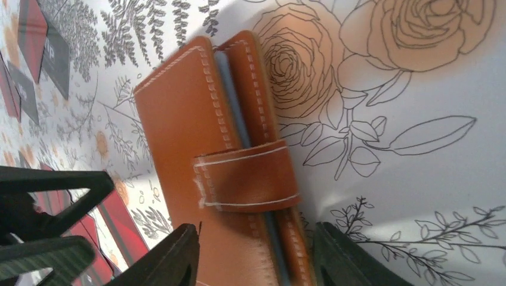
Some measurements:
Looking at this photo, is the thin card near column 32, row 30 or the brown card holder farther from where the picture was taken? Use a full sentence. Ranking the thin card near column 32, row 30 and the brown card holder by depth, the farther comes out as the thin card.
Looking at the picture, what's the actual width of the tan snap strap? In millimetres, please. Use a full sentence. Edge to edge, the tan snap strap spans 22 mm.
How far into the scene is the black VIP credit card near column 23, row 83, counting from the camera? In millimetres, please. Use a full sentence. The scene depth at the black VIP credit card near column 23, row 83 is 293 mm.
The tan snap strap is how far from the camera? In millimetres, please. Use a full sentence. The camera is separated from the tan snap strap by 88 mm.
